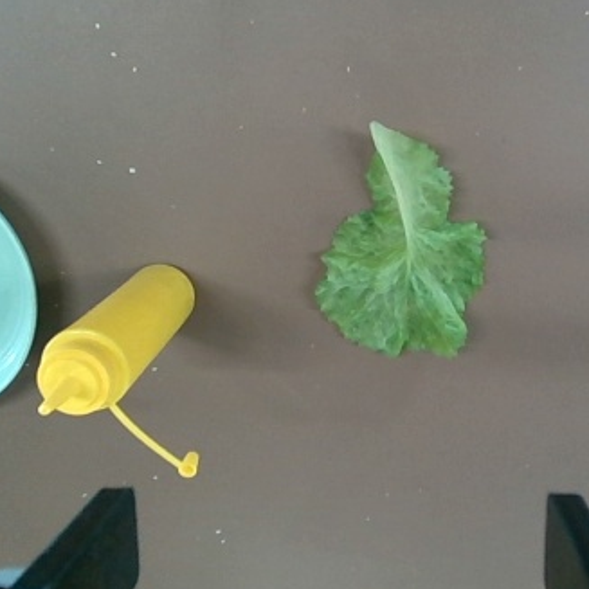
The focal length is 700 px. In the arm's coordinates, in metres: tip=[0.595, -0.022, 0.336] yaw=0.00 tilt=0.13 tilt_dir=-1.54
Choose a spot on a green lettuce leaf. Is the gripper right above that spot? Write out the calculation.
Green lettuce leaf: pixel (402, 265)
Where the gripper would land: (371, 227)
Gap right in the image ~ 0.022 m
Gap up in the image ~ -0.025 m
Image right, in the arm's axes = (cos(yaw), sin(yaw)) = (cos(0.00), sin(0.00)) = (1.000, 0.000)
Image up, in the arm's axes = (-sin(yaw), cos(yaw)) = (0.000, 1.000)
Move = gap right * image right + gap up * image up = 0.022 * (1.000, 0.000) + (-0.025) * (0.000, 1.000) = (0.022, -0.025) m
Goal = tip + move = (0.595, -0.022) + (0.022, -0.025) = (0.617, -0.047) m
Length of the move = sqrt(0.022**2 + (-0.025)**2) = 0.033 m
Lined up (within 0.02 m)? 0.033 >= 0.02, so no
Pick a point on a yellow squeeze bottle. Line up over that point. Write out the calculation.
Yellow squeeze bottle: pixel (90, 364)
Where the gripper would land: (371, 227)
Gap right in the image ~ -0.143 m
Gap up in the image ~ -0.043 m
Image right, in the arm's axes = (cos(yaw), sin(yaw)) = (cos(0.00), sin(0.00)) = (1.000, 0.000)
Image up, in the arm's axes = (-sin(yaw), cos(yaw)) = (0.000, 1.000)
Move = gap right * image right + gap up * image up = -0.143 * (1.000, 0.000) + (-0.043) * (0.000, 1.000) = (-0.143, -0.043) m
Goal = tip + move = (0.595, -0.022) + (-0.143, -0.043) = (0.452, -0.065) m
Length of the move = sqrt((-0.143)**2 + (-0.043)**2) = 0.149 m
Lined up already (within 0.02 m)? 0.149 >= 0.02, so no
